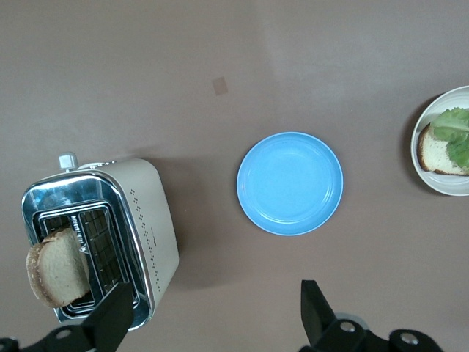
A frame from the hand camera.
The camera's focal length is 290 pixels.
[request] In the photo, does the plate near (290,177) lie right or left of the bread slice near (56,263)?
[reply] right
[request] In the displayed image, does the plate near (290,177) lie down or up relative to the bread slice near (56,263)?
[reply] up
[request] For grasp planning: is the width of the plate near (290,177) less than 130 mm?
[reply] no
